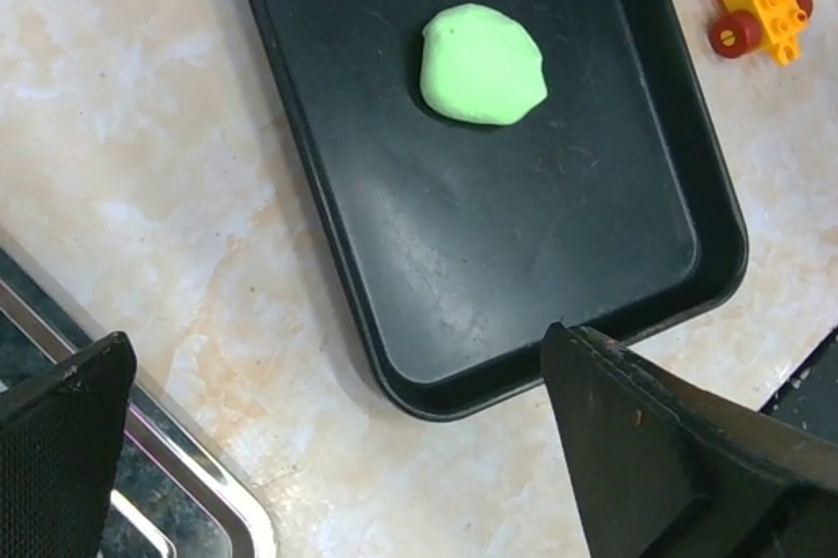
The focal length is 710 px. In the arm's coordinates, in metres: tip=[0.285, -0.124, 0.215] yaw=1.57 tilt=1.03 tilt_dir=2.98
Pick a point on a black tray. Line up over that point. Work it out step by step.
Black tray: pixel (530, 225)
Where the gripper would land: (246, 352)
Offset right in the picture ≈ 0.155 m
Offset up in the picture ≈ 0.069 m
Picture right, in the arm's axes = (cos(yaw), sin(yaw)) = (cos(1.57), sin(1.57)) = (0.001, 1.000)
Picture up, in the arm's axes = (-sin(yaw), cos(yaw)) = (-1.000, 0.001)
Move = offset right · picture right + offset up · picture up = 0.155 · (0.001, 1.000) + 0.069 · (-1.000, 0.001) = (-0.069, 0.155) m
Goal = tip + move = (0.285, -0.124) + (-0.069, 0.155) = (0.216, 0.031) m
Length of the move = √((-0.069)² + 0.155²) = 0.170 m
Lined up to begin with (within 0.02 m)? 0.170 ≥ 0.02, so no
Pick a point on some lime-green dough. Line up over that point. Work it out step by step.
Lime-green dough: pixel (481, 54)
Where the gripper would land: (246, 352)
Offset right in the picture ≈ 0.114 m
Offset up in the picture ≈ 0.152 m
Picture right, in the arm's axes = (cos(yaw), sin(yaw)) = (cos(1.57), sin(1.57)) = (0.001, 1.000)
Picture up, in the arm's axes = (-sin(yaw), cos(yaw)) = (-1.000, 0.001)
Move = offset right · picture right + offset up · picture up = 0.114 · (0.001, 1.000) + 0.152 · (-1.000, 0.001) = (-0.152, 0.114) m
Goal = tip + move = (0.285, -0.124) + (-0.152, 0.114) = (0.133, -0.010) m
Length of the move = √((-0.152)² + 0.114²) = 0.190 m
Lined up to begin with (within 0.02 m)? 0.190 ≥ 0.02, so no
